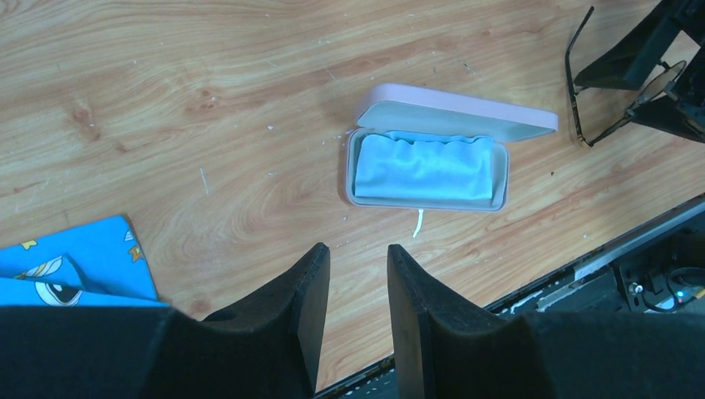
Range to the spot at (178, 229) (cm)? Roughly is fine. 29 centimeters
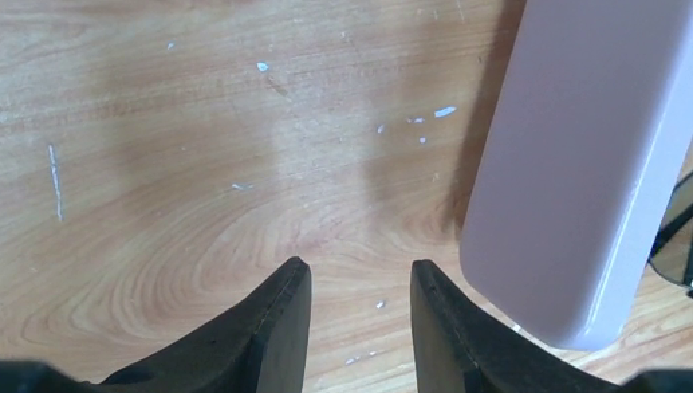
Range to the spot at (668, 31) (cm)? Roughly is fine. 14 centimeters
